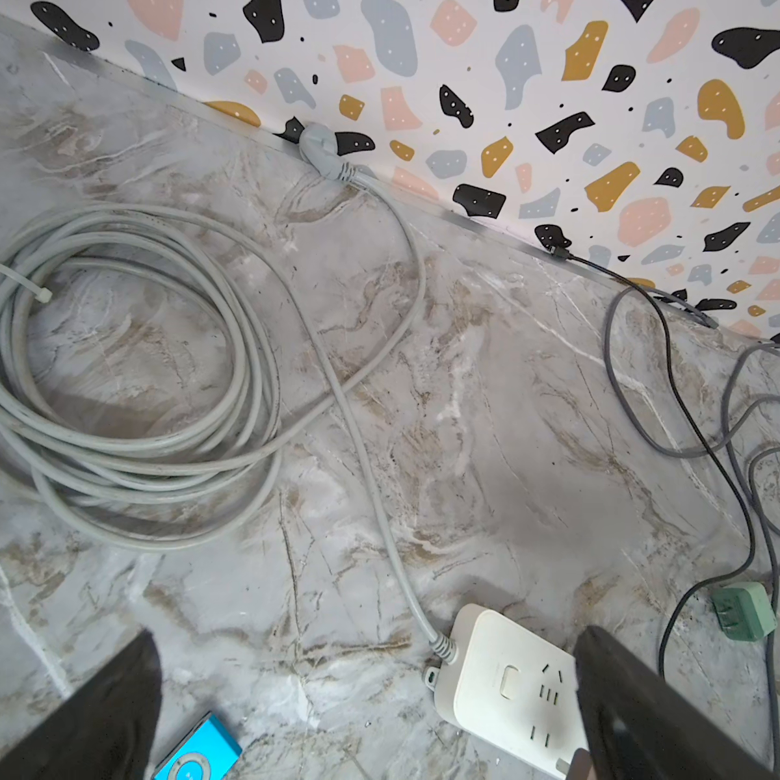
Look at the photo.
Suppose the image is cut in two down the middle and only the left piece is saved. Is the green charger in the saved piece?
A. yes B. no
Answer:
B
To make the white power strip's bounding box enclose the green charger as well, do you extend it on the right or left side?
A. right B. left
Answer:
A
